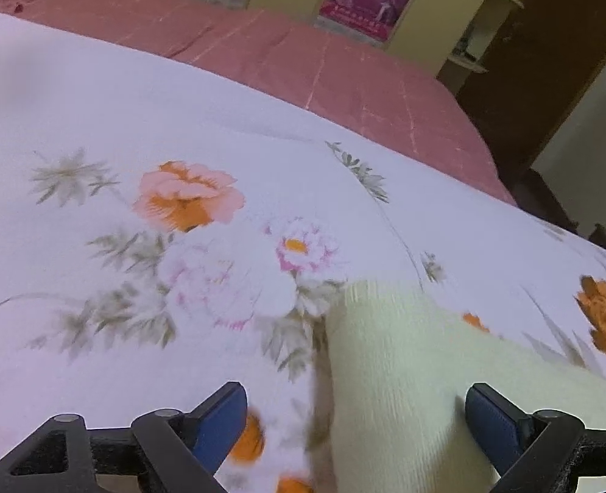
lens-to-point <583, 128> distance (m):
2.82
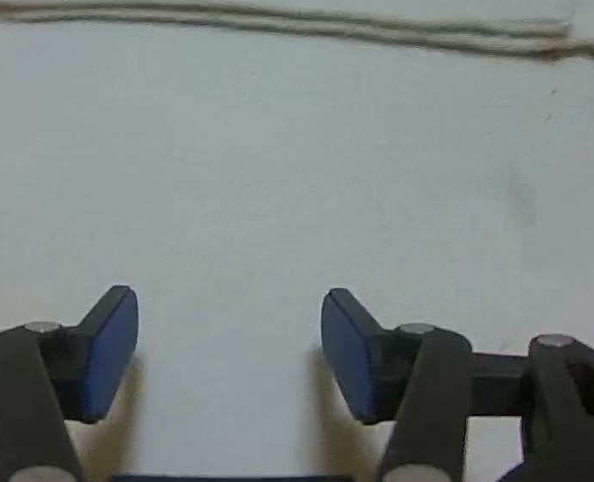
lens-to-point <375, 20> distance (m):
0.28
